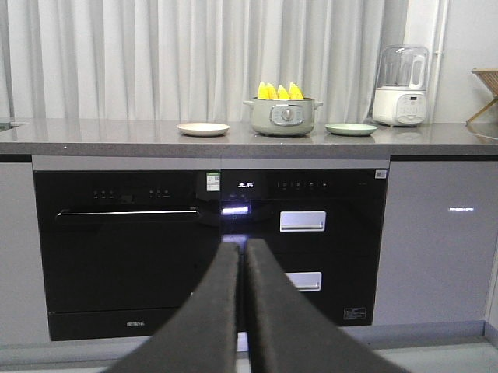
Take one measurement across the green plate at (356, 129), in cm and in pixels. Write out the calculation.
True size: about 18.1 cm
Endpoints: (325, 128), (375, 131)
Size in the image = sqrt((375 - 325)^2 + (131 - 128)^2) = 50 px
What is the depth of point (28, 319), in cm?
131.9
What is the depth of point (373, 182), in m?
1.344
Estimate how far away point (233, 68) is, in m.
1.807
